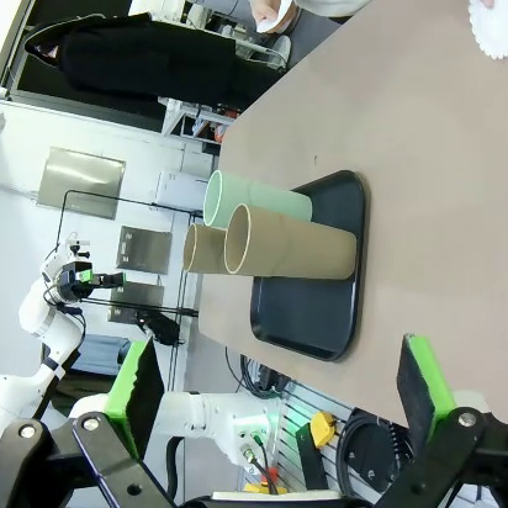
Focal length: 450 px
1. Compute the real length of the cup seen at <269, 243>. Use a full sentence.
The estimate for the length of the cup seen at <269, 243> is 0.166 m.
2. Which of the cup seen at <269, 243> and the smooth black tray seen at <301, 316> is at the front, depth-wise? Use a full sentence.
In this photo, of the cup seen at <269, 243> and the smooth black tray seen at <301, 316>, the one closer to the camera is the cup.
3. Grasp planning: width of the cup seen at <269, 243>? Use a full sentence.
A gripper closing on the cup seen at <269, 243> needs an opening of about 0.070 m.
